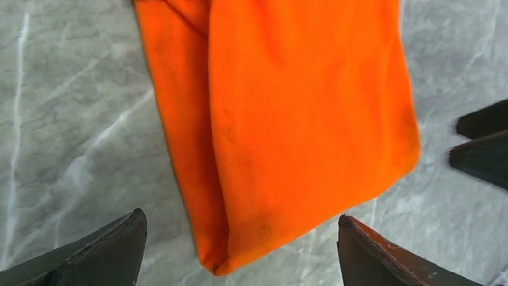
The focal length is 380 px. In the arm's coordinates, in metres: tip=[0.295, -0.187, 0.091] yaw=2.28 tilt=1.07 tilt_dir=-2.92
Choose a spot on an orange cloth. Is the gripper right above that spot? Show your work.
Orange cloth: at (272, 43)
Going straight down, the gripper lands at: (153, 208)
Gap right in the picture ≈ 0.044 m
Gap up in the picture ≈ 0.089 m
Picture right, in the arm's axes = (cos(yaw), sin(yaw)) = (cos(2.28), sin(2.28)) = (-0.651, 0.759)
Picture up, in the arm's axes = (-sin(yaw), cos(yaw)) = (-0.759, -0.651)
Move = gap right × picture right + gap up × picture up = 0.044 × (-0.651, 0.759) + 0.089 × (-0.759, -0.651) = (-0.096, -0.025) m
Target = tip + move = (0.295, -0.187) + (-0.096, -0.025) = (0.199, -0.212) m
Distance to move = √((-0.096)² + (-0.025)²) = 0.099 m
Lined up (within 0.02 m)? 0.099 ≥ 0.02, so no
